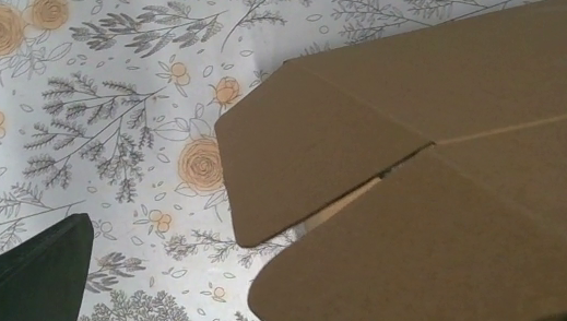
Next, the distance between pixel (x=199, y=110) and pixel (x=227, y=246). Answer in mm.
100
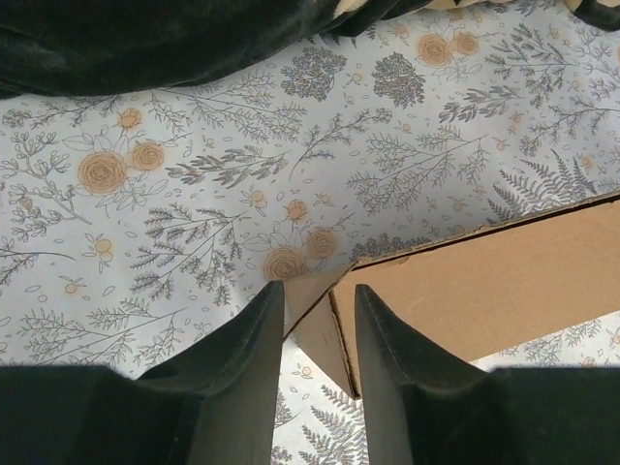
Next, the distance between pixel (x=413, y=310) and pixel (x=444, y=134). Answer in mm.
285
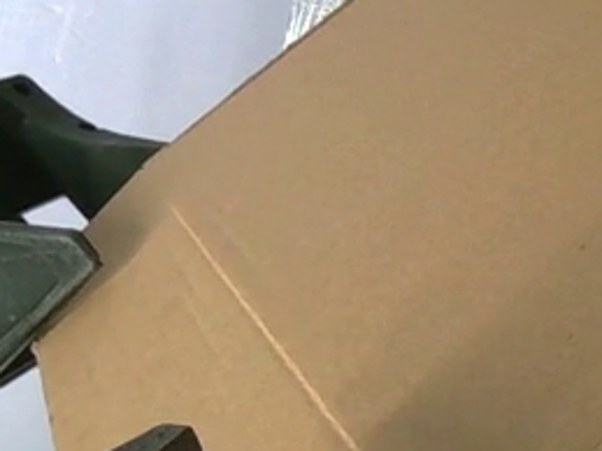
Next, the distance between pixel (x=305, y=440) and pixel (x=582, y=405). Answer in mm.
57
